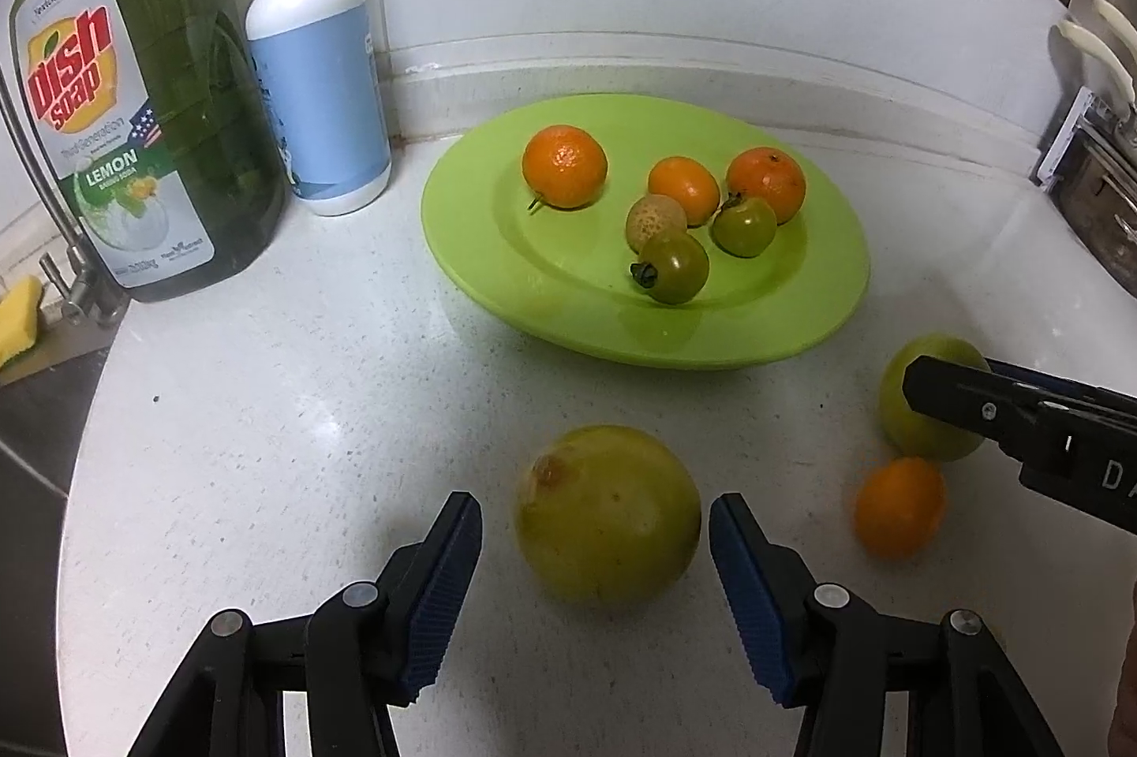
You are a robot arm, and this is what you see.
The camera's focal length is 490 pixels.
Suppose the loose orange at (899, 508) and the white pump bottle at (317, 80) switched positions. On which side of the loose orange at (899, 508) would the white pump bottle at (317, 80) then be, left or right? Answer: right
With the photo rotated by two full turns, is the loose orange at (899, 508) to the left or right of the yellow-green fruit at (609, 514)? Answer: right
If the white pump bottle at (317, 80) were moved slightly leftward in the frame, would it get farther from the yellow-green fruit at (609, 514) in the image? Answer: yes
